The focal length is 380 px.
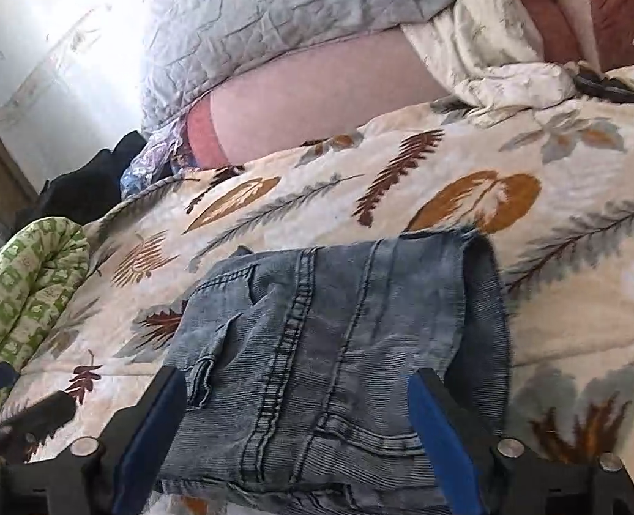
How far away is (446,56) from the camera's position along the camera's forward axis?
52.3cm

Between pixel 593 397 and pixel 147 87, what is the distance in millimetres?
850

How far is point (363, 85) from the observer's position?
0.601 meters

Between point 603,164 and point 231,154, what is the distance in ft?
2.098

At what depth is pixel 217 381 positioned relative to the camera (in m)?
0.205

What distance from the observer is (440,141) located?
484 millimetres

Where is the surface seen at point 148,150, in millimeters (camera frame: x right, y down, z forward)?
(-389, -253, 792)

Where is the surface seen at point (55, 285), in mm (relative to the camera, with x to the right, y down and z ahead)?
(-479, 49, 571)

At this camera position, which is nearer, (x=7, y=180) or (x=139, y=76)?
(x=139, y=76)

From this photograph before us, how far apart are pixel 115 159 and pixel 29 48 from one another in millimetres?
612

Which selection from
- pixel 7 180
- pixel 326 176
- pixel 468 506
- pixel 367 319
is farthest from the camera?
pixel 7 180

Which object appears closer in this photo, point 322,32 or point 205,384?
point 205,384

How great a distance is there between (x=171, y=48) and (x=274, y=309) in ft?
2.188

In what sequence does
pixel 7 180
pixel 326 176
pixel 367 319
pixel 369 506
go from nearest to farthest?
1. pixel 369 506
2. pixel 367 319
3. pixel 326 176
4. pixel 7 180

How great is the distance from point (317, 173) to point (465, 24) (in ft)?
1.163

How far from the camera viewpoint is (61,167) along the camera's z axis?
1.166 meters

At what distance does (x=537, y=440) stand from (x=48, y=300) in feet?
2.339

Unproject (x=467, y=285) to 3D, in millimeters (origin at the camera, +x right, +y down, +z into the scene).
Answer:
(94, 17, 223)

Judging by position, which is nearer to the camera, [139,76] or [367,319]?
[367,319]

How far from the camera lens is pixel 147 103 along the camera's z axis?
702 millimetres

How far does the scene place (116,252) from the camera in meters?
0.645

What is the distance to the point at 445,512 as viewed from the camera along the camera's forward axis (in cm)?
14.3

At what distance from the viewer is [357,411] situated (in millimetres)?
182
